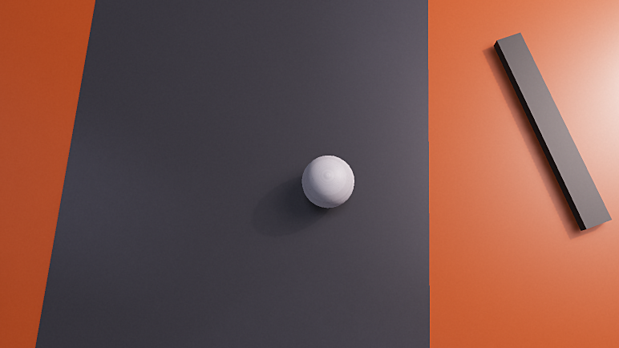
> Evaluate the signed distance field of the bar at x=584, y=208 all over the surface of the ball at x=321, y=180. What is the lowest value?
155 millimetres
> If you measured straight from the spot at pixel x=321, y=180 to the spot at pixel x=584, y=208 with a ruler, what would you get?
206 millimetres
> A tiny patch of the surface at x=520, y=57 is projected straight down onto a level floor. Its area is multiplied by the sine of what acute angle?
90°
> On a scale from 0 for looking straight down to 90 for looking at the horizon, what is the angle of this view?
15°
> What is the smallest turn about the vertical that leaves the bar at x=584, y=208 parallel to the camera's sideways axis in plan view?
71°
